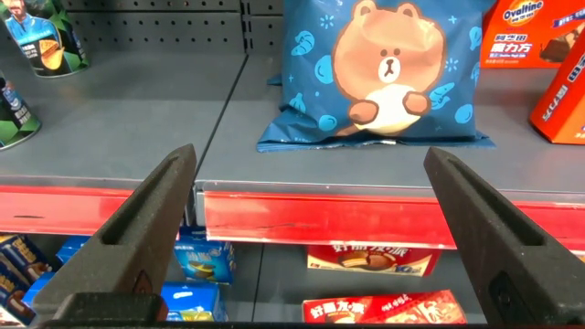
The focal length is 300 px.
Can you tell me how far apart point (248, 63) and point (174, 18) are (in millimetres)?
142

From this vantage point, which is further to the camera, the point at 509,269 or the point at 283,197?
the point at 283,197

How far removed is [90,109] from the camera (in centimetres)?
33.3

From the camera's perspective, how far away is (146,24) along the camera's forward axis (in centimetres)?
45.7

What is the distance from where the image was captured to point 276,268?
2.082 ft

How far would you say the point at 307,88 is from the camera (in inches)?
9.39

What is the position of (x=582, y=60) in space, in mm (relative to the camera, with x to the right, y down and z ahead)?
(237, -84, 241)

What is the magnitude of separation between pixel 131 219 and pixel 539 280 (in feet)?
0.338

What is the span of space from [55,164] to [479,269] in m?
0.312

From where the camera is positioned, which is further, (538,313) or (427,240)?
(427,240)

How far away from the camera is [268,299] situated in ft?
1.923

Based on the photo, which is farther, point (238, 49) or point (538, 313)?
point (238, 49)

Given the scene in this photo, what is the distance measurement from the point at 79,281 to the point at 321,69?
0.674 feet

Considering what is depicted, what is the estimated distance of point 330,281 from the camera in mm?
613

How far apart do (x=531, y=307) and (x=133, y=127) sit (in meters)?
0.324

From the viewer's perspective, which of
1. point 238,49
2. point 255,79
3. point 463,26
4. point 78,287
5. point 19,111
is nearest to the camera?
point 78,287

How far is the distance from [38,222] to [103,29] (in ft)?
1.123

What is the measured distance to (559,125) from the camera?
258 millimetres

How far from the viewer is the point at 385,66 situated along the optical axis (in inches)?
8.83

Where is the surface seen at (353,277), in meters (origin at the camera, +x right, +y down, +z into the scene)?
(0.129, 0.236, 0.618)

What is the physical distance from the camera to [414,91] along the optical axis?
230mm

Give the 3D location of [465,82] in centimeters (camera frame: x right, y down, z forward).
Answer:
(13.6, -6.3, 23.2)

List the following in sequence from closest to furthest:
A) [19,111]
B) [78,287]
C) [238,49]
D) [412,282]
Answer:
[78,287] → [19,111] → [238,49] → [412,282]
